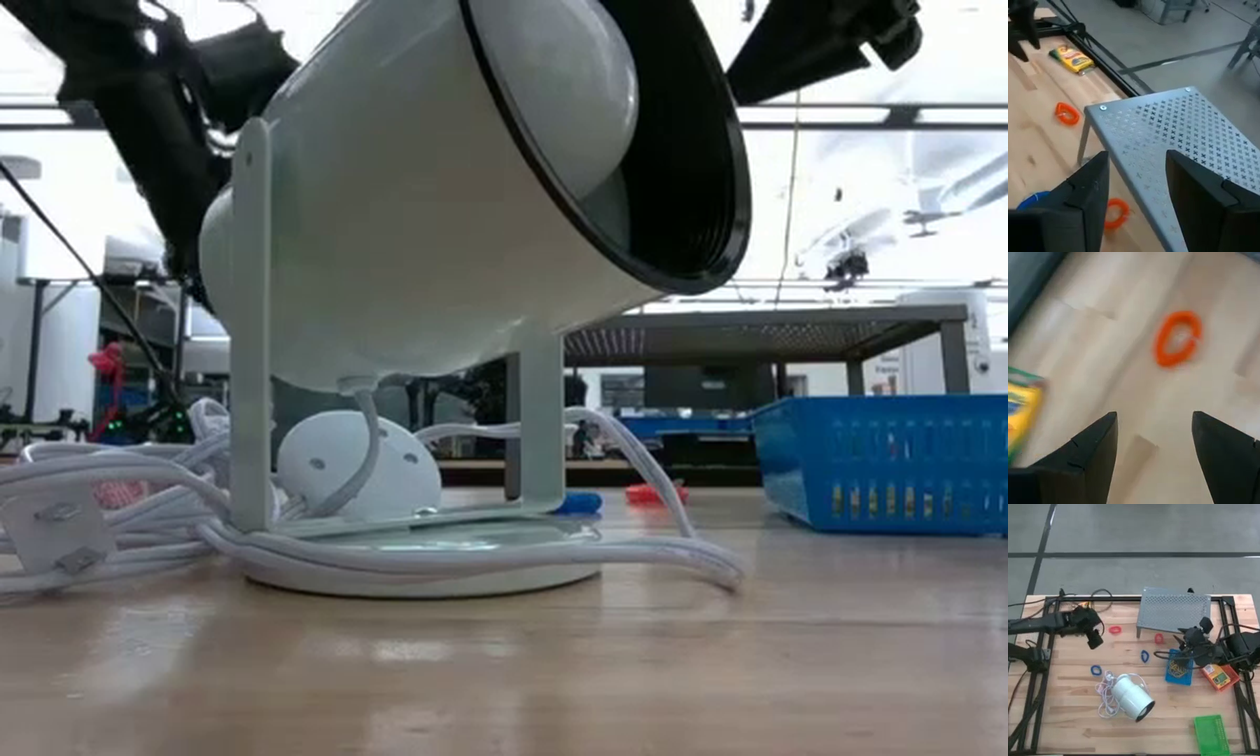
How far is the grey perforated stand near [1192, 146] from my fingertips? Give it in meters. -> 0.221 m
